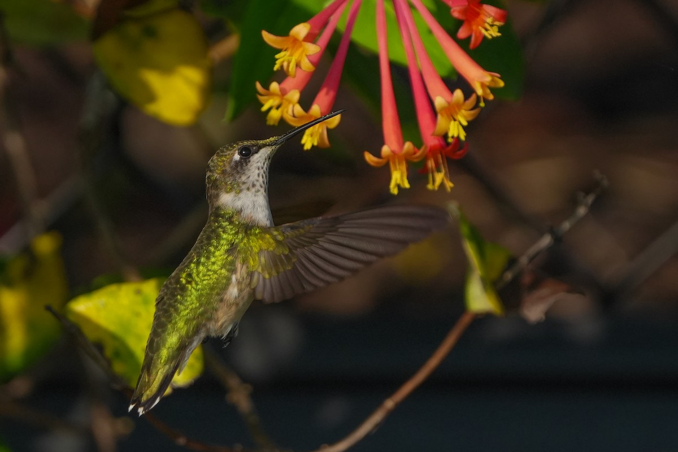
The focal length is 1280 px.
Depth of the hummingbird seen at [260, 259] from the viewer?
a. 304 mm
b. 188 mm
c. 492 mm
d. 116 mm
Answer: a. 304 mm
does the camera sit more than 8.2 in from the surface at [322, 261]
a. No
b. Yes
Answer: b. Yes
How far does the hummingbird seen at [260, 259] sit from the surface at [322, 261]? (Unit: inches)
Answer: 0.8 in
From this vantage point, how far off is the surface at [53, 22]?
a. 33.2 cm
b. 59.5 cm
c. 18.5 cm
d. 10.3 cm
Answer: a. 33.2 cm
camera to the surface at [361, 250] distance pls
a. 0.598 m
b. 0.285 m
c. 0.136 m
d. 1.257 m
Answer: b. 0.285 m
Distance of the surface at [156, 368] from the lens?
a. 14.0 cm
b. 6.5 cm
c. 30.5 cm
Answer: c. 30.5 cm
